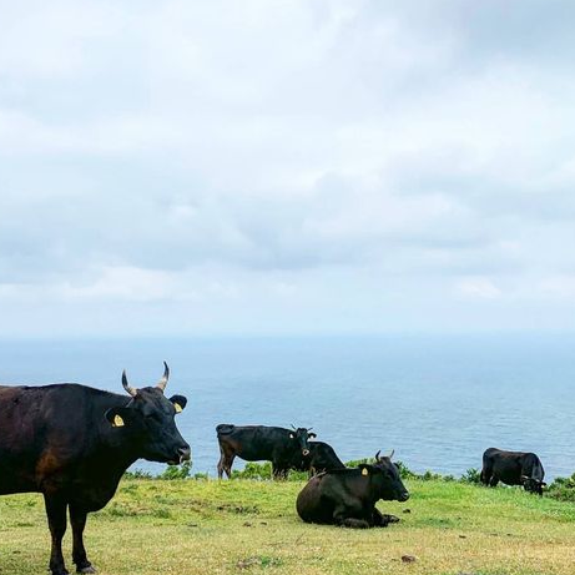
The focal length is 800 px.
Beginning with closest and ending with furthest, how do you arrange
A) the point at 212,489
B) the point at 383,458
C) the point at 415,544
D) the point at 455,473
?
the point at 415,544, the point at 383,458, the point at 212,489, the point at 455,473

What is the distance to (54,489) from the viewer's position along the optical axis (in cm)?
980

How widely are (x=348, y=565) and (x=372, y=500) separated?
5514 millimetres

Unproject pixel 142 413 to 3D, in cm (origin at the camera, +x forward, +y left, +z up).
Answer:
(1012, 186, -163)

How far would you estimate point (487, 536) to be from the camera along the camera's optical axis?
1378 centimetres

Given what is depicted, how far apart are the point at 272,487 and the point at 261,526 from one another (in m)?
6.75

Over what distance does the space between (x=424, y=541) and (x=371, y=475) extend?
280 cm

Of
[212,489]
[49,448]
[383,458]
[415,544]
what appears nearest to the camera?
[49,448]

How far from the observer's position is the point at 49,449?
9838 mm

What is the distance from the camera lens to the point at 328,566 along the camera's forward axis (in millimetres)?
9902

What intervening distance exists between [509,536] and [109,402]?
25.2ft

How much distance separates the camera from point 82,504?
1007 centimetres

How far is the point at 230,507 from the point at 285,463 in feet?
35.0

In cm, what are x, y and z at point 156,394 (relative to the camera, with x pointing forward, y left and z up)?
(1043, 174, -143)

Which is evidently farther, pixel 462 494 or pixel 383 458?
pixel 462 494

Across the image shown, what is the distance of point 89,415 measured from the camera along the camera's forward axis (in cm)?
1019

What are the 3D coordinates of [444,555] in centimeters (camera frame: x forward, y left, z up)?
(1114, -219, -376)

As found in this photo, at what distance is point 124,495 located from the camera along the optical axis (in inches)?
733

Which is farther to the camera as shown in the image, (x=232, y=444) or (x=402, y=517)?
(x=232, y=444)

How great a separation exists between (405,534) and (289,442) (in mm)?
14432

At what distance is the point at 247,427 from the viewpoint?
98.9 ft

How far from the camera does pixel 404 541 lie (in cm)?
1281

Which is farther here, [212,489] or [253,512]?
[212,489]
